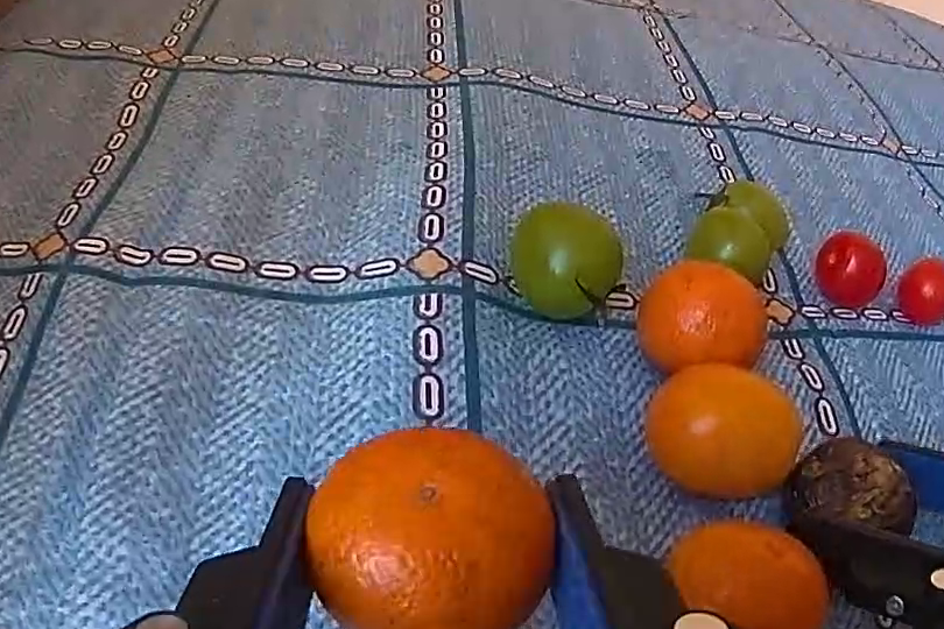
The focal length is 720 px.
- If you're looking at the green fruit @ (564, 251) in the image and want to look at the dark wrinkled fruit @ (849, 481) next, which way do you shift your gaze, right or left?
a. left
b. right
- b.
- If columns are counted from the image's left edge, is the green fruit @ (564, 251)'s column number minus the green tomato @ (752, 197)'s negative or positive?
a. negative
b. positive
- a.
- After exchanging the two side halves of this picture, would the right half contain the dark wrinkled fruit @ (849, 481)?
a. no
b. yes
- a.
- Counting pixel columns from the left edge, does the green tomato @ (752, 197) come before the middle column?
a. yes
b. no
- b.
